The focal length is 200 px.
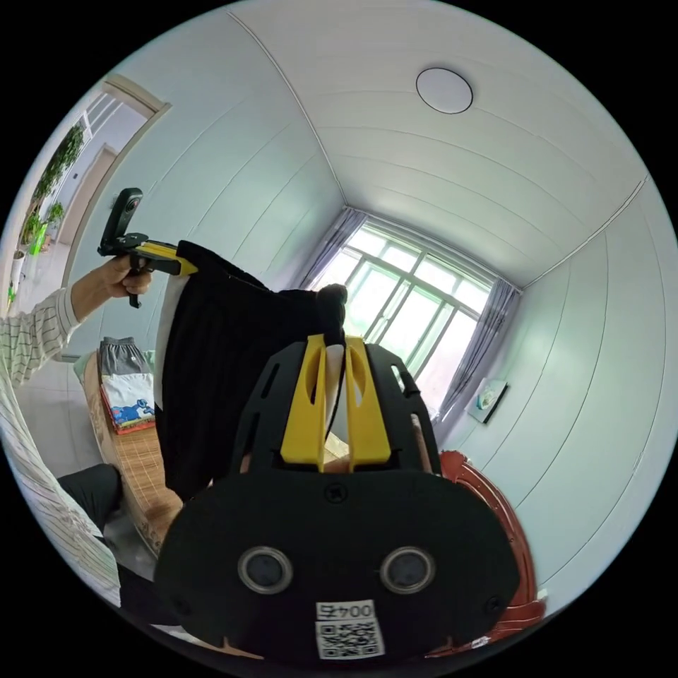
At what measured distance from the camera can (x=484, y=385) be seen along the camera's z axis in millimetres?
1974

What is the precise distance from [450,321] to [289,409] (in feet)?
9.30

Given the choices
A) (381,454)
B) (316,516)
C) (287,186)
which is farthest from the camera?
(287,186)

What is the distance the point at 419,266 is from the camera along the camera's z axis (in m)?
2.65

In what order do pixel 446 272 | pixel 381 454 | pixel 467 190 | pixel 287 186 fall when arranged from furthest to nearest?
1. pixel 446 272
2. pixel 287 186
3. pixel 467 190
4. pixel 381 454

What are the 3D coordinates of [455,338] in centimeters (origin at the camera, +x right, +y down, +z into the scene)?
(154.7, -7.1, 240.4)

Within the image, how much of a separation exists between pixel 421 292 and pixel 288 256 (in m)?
2.01

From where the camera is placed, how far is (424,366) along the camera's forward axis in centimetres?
250.3

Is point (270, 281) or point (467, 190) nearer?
point (467, 190)

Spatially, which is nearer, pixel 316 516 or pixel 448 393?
pixel 316 516

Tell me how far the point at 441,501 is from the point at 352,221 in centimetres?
346.9

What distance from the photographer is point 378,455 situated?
0.06 meters

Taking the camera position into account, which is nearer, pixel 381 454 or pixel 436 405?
pixel 381 454

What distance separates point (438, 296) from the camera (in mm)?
2531

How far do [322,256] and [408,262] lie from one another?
135.2 centimetres

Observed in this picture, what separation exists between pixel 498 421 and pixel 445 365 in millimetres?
1073

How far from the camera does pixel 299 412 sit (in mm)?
73

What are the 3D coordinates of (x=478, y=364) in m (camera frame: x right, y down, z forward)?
(1.767, 0.267, 2.160)

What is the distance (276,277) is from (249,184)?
138.6 centimetres

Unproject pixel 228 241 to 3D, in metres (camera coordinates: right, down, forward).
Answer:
(-1.263, -1.153, 1.831)

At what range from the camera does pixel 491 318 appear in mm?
2145

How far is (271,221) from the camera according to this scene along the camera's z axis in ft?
6.95

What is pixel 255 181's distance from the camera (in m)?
1.60
